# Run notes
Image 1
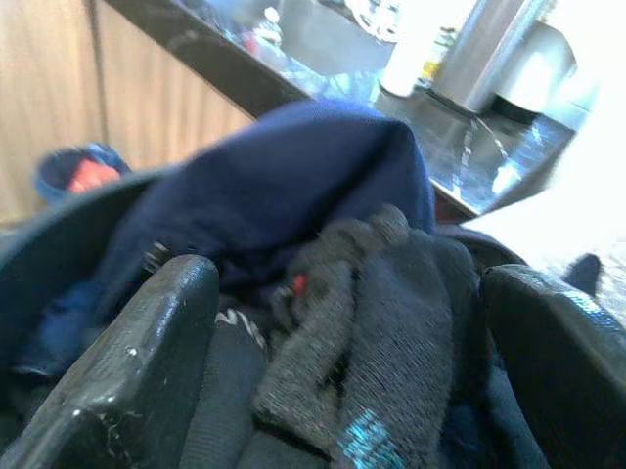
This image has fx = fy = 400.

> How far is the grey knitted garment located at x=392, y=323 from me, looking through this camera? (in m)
About 0.093 m.
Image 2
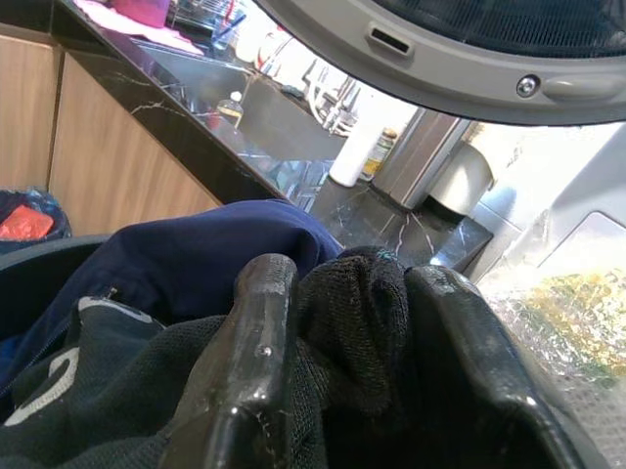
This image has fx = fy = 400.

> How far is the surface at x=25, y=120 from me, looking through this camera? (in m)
Roughly 0.866 m.
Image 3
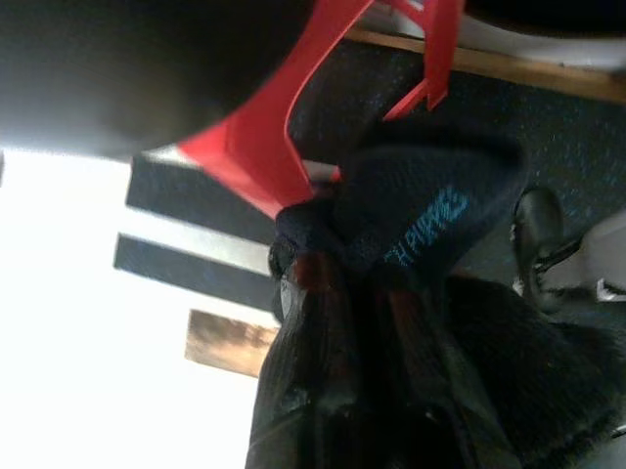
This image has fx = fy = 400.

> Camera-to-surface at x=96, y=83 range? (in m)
That's 0.118 m.
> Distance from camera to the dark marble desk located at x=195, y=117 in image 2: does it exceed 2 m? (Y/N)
N
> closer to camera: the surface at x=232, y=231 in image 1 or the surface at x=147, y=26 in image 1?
The surface at x=232, y=231 in image 1 is closer.
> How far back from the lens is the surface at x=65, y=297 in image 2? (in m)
0.202 m or so.
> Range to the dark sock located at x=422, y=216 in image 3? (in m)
Somewhere near 0.113 m.
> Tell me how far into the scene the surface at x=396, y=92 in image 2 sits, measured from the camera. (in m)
Roughly 0.219 m from the viewpoint.
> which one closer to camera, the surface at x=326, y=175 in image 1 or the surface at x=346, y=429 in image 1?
The surface at x=346, y=429 in image 1 sits closer.
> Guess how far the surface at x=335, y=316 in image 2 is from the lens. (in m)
Somewhere near 0.090 m.
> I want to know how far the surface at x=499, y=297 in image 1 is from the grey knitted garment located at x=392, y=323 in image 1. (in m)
0.026 m or so.
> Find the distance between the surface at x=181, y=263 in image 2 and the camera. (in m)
The camera is 0.195 m from the surface at x=181, y=263 in image 2.
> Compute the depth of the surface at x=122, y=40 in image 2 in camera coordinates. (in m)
Depth: 0.840 m.
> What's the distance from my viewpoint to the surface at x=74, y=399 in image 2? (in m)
Around 0.122 m.
